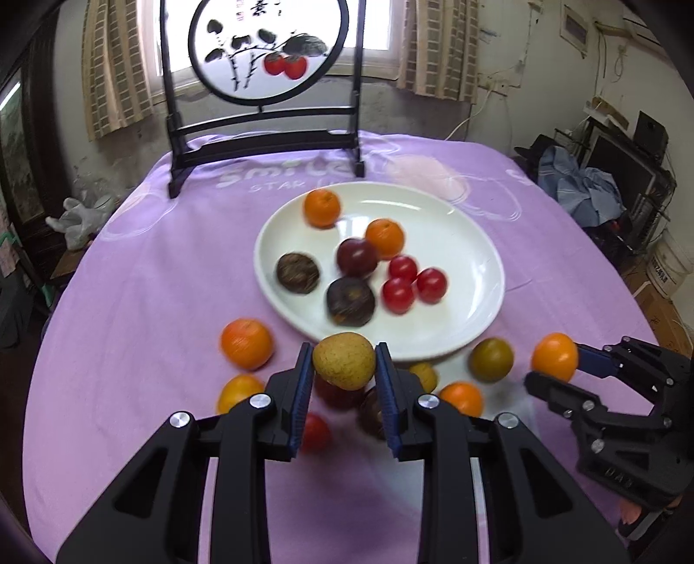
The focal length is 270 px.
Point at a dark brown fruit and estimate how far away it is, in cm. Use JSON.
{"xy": [350, 298], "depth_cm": 21.6}
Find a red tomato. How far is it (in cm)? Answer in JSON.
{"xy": [432, 284], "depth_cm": 23.0}
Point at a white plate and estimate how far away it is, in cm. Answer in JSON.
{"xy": [442, 237], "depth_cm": 31.3}
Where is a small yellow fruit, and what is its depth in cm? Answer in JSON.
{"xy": [427, 375], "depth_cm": 18.2}
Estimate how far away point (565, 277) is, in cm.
28.7
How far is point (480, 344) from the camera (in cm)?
19.6
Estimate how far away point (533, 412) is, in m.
0.174
